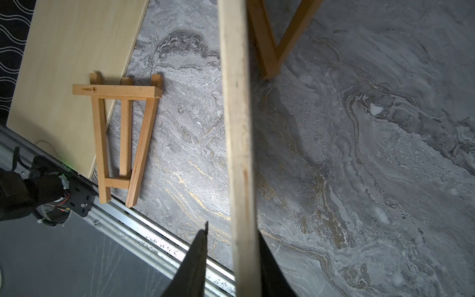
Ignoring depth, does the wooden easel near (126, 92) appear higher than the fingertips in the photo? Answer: Yes
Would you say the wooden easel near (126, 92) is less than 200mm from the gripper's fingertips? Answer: No
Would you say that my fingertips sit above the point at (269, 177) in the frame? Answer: No
